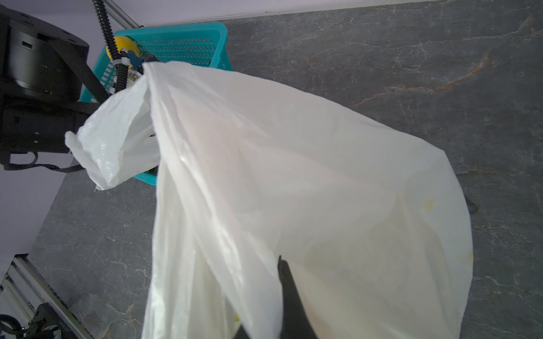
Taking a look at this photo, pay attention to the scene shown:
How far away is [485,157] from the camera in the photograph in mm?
237

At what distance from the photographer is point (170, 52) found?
1.358 ft

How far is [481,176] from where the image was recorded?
9.18 inches

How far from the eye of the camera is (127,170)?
0.16 m

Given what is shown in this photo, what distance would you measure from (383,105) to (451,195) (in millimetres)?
143

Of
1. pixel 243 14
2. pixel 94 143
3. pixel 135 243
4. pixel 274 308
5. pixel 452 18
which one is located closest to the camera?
pixel 274 308

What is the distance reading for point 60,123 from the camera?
197mm

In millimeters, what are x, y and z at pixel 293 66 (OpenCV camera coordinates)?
(36, -176, 372)

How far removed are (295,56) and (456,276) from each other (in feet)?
1.29

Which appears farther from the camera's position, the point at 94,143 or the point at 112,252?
the point at 112,252

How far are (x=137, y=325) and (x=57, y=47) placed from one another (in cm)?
41.5

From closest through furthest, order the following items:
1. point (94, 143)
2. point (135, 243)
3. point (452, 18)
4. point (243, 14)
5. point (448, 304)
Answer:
point (94, 143), point (448, 304), point (452, 18), point (135, 243), point (243, 14)

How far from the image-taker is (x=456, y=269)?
217mm

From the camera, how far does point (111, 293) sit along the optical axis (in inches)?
15.17

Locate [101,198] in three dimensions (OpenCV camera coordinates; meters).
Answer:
(-0.428, 0.083, 0.471)

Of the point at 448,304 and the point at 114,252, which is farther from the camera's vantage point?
the point at 114,252

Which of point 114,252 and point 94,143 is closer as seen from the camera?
point 94,143

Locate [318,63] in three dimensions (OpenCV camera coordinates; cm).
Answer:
(8.1, -17.4, 35.4)

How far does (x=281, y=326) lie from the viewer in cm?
5.9

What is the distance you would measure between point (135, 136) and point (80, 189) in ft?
1.83

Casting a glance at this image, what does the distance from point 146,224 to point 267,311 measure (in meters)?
0.43

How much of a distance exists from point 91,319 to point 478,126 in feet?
2.41

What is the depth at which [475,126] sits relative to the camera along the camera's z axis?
9.77 inches
